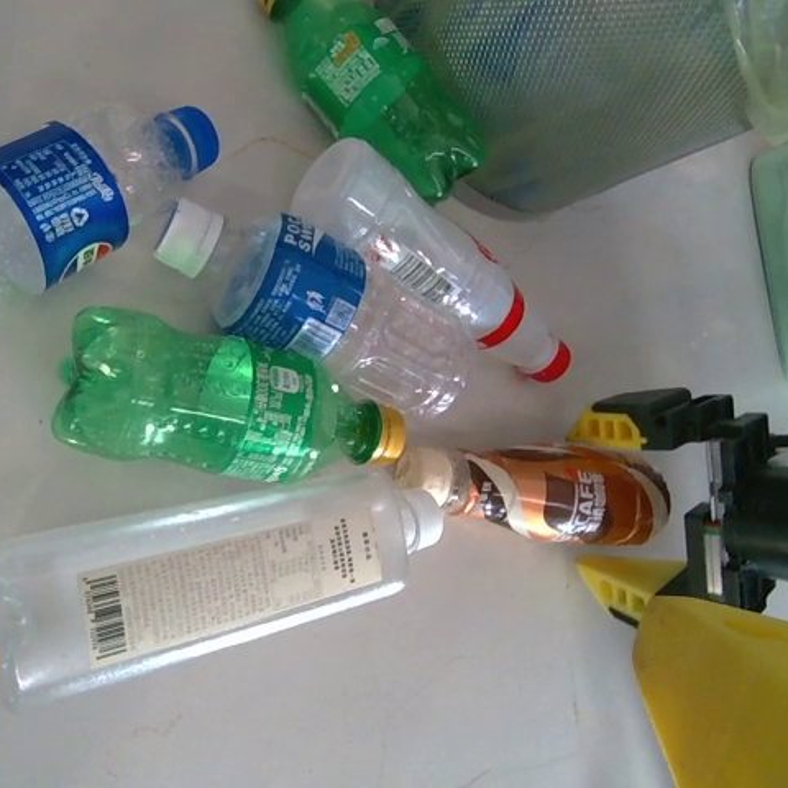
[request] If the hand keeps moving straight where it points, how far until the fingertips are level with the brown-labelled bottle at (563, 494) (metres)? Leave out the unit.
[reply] 0.226
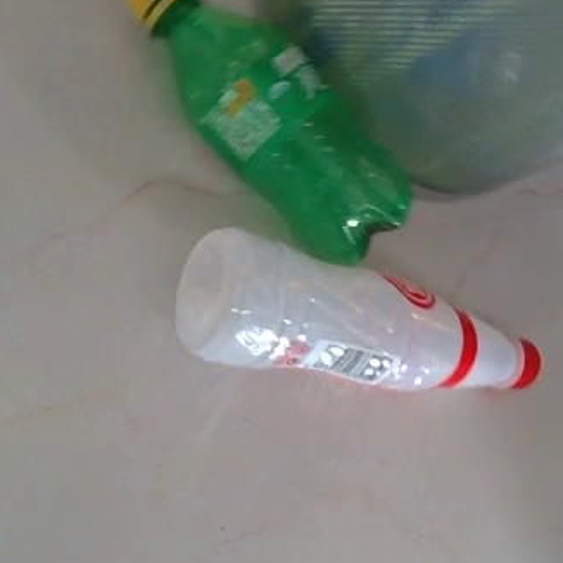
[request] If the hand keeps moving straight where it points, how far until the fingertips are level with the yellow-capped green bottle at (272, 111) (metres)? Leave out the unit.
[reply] 0.231
